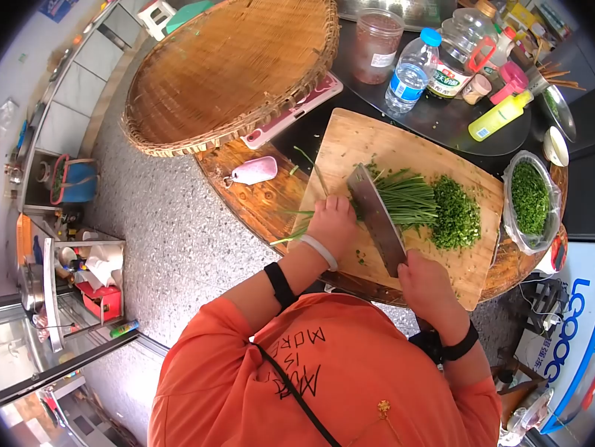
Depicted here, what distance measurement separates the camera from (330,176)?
0.415 meters

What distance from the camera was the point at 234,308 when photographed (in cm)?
27.8

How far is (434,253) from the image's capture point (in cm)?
38.9

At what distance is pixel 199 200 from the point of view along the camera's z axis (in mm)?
1338

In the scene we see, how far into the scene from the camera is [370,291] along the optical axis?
422 mm

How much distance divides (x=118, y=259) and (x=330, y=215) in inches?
66.99

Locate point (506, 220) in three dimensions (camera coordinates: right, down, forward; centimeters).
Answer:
(47.3, -1.6, 35.4)

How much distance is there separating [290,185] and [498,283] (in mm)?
561

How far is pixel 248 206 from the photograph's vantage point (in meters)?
0.457

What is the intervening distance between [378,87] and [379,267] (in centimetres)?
39.5

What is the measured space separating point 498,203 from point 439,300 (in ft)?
1.135

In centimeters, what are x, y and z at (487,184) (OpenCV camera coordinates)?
(42.3, -9.6, 37.5)

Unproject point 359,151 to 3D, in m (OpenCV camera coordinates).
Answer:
(0.117, -0.138, 0.410)

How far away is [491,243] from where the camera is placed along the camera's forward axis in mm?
373

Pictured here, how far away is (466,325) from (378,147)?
1.125 feet

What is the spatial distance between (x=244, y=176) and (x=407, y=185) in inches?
12.37

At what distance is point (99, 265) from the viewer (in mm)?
1117

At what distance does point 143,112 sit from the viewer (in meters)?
0.448
